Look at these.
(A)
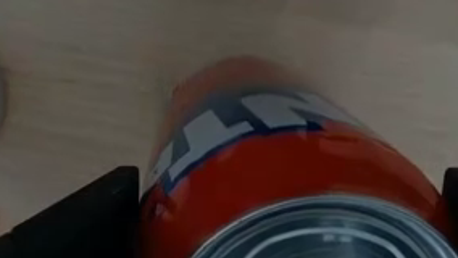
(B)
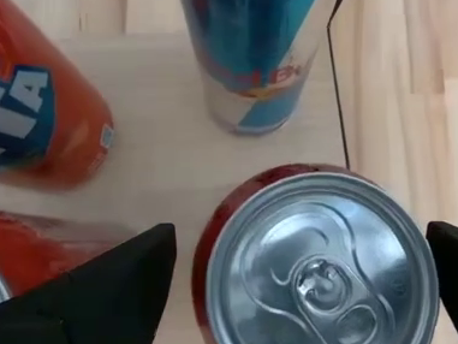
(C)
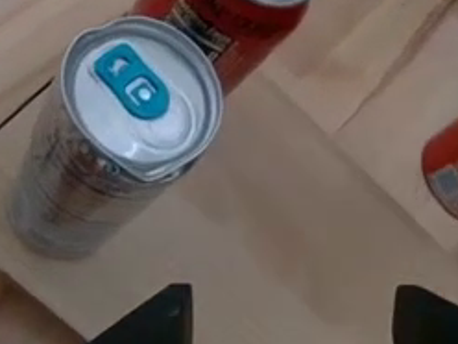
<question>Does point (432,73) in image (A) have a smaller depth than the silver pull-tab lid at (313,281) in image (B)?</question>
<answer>nope</answer>
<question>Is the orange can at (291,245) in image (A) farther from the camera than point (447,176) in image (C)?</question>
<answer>nope</answer>
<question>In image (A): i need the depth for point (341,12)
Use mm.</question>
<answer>192 mm</answer>
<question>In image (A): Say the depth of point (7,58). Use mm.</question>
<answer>191 mm</answer>
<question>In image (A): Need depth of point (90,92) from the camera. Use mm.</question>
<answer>195 mm</answer>
